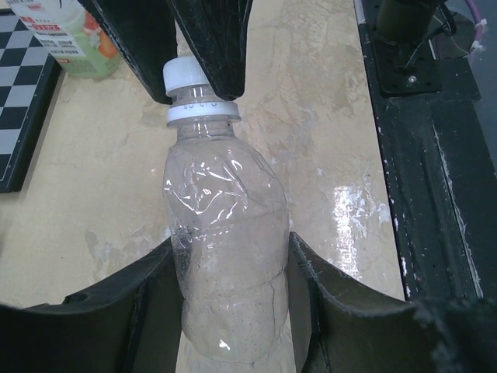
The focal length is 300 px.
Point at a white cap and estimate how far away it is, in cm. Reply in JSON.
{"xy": [182, 71], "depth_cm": 11.7}
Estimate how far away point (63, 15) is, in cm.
33.9
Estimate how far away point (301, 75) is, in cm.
40.1
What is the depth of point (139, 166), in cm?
36.8
